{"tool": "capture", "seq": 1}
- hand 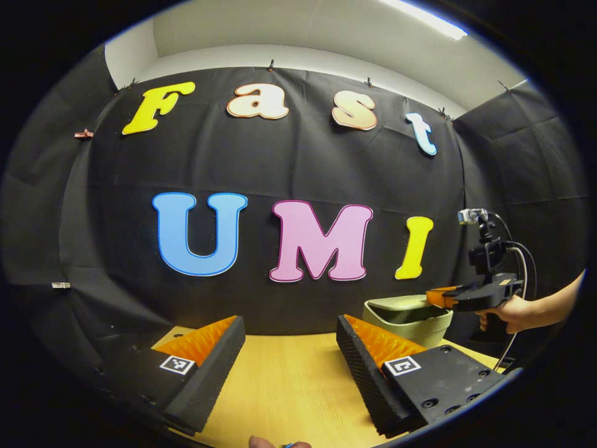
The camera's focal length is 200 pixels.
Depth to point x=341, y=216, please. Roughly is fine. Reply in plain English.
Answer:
The picture puts point x=341, y=216 at a depth of 661 millimeters.
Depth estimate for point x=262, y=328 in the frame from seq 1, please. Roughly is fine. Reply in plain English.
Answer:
The estimated depth of point x=262, y=328 in the frame from seq 1 from the camera is 652 millimeters.
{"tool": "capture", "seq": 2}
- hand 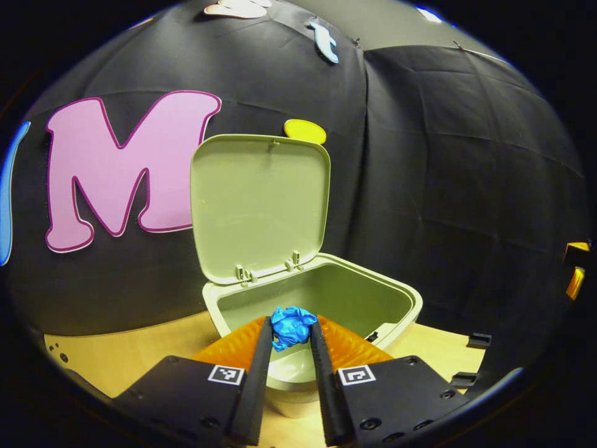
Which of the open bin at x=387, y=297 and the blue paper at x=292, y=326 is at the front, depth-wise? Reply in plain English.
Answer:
Between the open bin at x=387, y=297 and the blue paper at x=292, y=326, the one that comes first in depth is the blue paper.
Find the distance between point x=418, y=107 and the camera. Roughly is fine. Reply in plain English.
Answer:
The picture puts point x=418, y=107 at a depth of 579 millimeters.
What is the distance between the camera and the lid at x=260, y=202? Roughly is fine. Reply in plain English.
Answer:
The range from the camera to the lid at x=260, y=202 is 242 millimeters.
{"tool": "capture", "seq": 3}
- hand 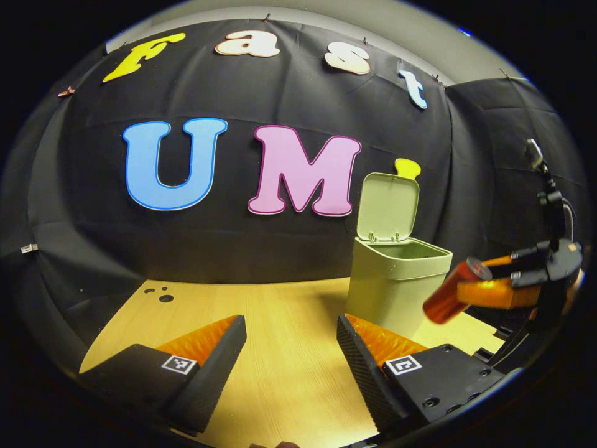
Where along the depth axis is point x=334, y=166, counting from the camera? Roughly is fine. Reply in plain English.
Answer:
Seen from the camera, point x=334, y=166 lies at a depth of 606 millimeters.
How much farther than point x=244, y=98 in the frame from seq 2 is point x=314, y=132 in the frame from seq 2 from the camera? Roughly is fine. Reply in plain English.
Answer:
From the camera, point x=314, y=132 in the frame from seq 2 is more distant than point x=244, y=98 in the frame from seq 2 by 176 millimeters.
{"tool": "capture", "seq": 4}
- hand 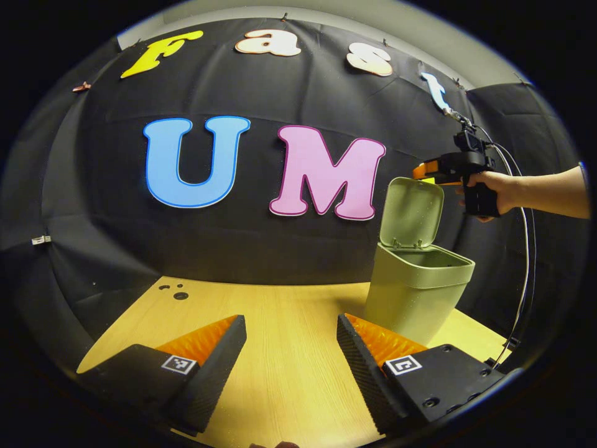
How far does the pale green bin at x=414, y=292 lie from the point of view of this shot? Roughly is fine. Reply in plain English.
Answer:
The depth at the pale green bin at x=414, y=292 is 314 millimeters.
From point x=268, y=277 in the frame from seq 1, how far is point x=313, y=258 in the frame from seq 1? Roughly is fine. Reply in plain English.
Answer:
In the real scene, point x=268, y=277 in the frame from seq 1 and point x=313, y=258 in the frame from seq 1 are separated by 169 millimeters, point to point.
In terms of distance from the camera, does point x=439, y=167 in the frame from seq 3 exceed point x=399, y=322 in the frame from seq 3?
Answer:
Yes.
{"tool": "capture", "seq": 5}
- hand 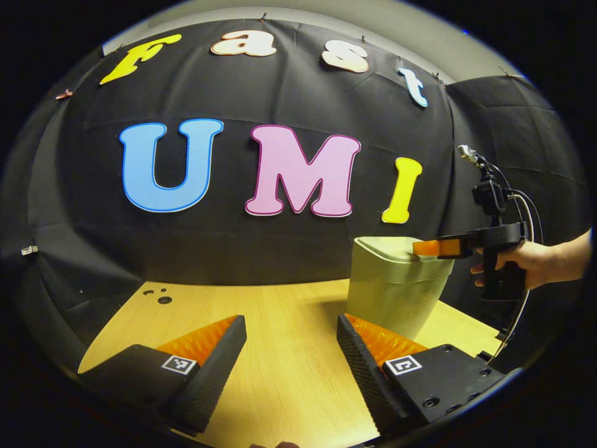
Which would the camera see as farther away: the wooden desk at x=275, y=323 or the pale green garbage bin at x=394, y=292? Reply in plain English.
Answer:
Looking at the wooden desk at x=275, y=323 and the pale green garbage bin at x=394, y=292, the one further back is the wooden desk.
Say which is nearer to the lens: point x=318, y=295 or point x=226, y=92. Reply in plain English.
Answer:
Of point x=318, y=295 and point x=226, y=92, the lower depth value goes to point x=226, y=92.
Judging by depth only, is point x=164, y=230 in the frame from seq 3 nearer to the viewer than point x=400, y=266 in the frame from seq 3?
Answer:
No.
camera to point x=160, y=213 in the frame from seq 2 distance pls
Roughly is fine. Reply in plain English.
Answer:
The depth of point x=160, y=213 in the frame from seq 2 is 287 millimeters.
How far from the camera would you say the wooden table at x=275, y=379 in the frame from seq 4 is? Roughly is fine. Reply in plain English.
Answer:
The distance between the camera and the wooden table at x=275, y=379 in the frame from seq 4 comes out to 277 millimeters.
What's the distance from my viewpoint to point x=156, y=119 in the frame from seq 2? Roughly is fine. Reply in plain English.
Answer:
Measured from the camera, point x=156, y=119 in the frame from seq 2 is 221 millimeters away.
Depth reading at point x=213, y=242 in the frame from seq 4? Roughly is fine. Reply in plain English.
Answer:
The distance from the camera to point x=213, y=242 in the frame from seq 4 is 576 millimeters.
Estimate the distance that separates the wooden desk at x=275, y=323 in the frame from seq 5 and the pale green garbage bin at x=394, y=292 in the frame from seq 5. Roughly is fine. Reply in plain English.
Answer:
As the crow flies, the wooden desk at x=275, y=323 in the frame from seq 5 to the pale green garbage bin at x=394, y=292 in the frame from seq 5 is 335 millimeters.
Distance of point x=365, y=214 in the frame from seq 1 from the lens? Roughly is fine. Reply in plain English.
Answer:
The camera is separated from point x=365, y=214 in the frame from seq 1 by 668 millimeters.
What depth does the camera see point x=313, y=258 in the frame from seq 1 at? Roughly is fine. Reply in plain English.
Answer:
The z-distance from the camera to point x=313, y=258 in the frame from seq 1 is 652 millimeters.
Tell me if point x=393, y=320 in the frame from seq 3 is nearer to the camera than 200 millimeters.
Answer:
No.
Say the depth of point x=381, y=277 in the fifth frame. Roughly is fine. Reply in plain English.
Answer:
Point x=381, y=277 in the fifth frame appears at a camera distance of 345 millimeters.
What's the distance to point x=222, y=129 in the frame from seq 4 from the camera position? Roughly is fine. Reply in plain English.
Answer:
Measured from the camera, point x=222, y=129 in the frame from seq 4 is 461 millimeters away.
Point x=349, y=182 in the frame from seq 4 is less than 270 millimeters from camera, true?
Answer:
No.
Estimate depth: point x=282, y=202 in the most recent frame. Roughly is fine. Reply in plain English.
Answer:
From the lens, point x=282, y=202 in the most recent frame is about 587 millimeters away.
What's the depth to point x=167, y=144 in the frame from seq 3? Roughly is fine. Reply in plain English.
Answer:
The z-distance from the camera to point x=167, y=144 in the frame from seq 3 is 429 millimeters.
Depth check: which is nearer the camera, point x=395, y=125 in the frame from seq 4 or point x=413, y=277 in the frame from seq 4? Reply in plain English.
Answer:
Comparing point x=395, y=125 in the frame from seq 4 and point x=413, y=277 in the frame from seq 4, the smaller distance from the camera belongs to point x=413, y=277 in the frame from seq 4.
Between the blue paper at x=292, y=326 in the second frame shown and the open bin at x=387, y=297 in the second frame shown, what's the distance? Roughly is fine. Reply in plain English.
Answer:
The distance separating the blue paper at x=292, y=326 in the second frame shown and the open bin at x=387, y=297 in the second frame shown is roughly 163 millimeters.
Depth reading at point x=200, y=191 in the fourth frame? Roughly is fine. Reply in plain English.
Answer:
The depth at point x=200, y=191 in the fourth frame is 499 millimeters.
